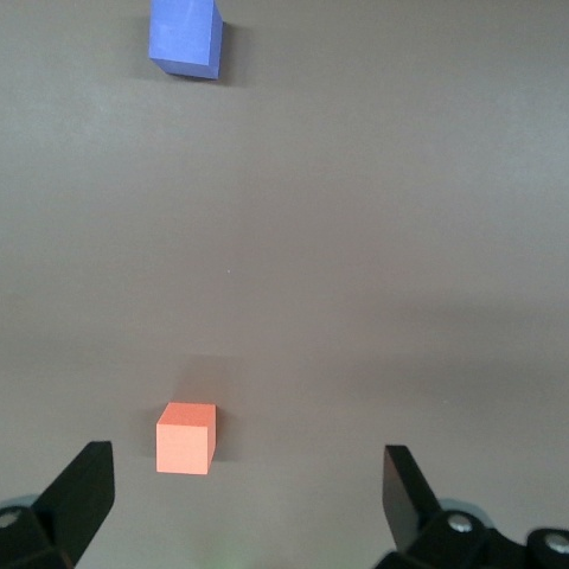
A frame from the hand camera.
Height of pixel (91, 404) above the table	0.0 cm
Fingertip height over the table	39.3 cm
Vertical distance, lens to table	54.1 cm
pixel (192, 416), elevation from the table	3.0 cm
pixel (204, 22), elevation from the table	6.2 cm
